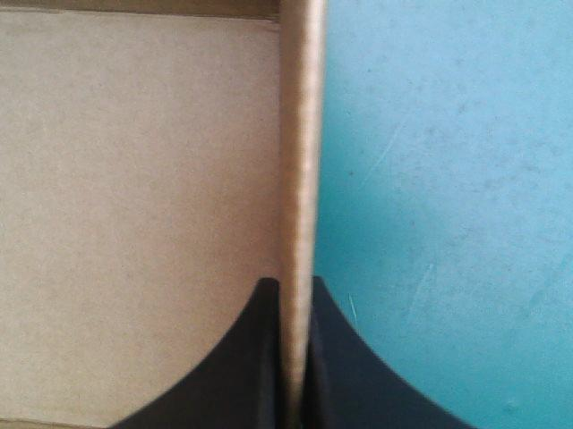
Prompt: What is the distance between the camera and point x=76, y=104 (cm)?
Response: Around 15.6 centimetres.

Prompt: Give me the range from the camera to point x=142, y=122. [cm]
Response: 15.6 centimetres, roughly.

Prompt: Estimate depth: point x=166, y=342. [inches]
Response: Somewhere near 6.9 inches.

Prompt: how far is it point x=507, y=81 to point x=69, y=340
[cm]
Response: Estimated: 19.6 centimetres.

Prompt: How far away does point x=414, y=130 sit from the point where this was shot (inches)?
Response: Point x=414, y=130 sits about 6.7 inches away.

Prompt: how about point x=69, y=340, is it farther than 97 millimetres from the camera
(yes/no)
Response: yes

